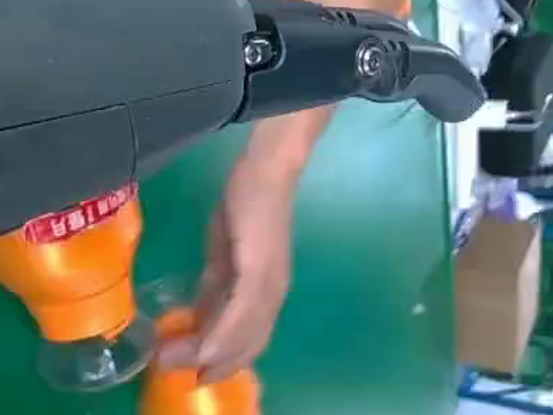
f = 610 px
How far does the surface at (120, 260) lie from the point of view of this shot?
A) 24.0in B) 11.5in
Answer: B
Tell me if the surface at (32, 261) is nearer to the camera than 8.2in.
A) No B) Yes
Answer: A
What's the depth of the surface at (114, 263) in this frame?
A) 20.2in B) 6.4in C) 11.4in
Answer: C
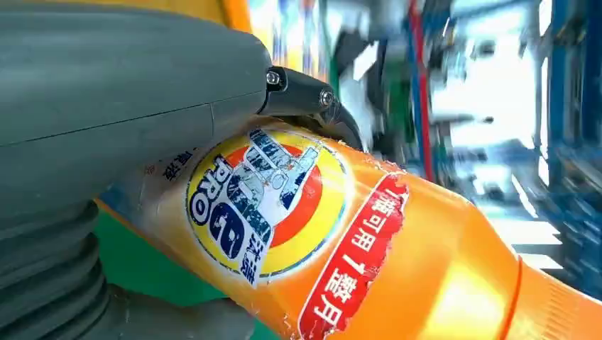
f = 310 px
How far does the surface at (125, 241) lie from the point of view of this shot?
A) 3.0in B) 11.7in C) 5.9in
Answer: B
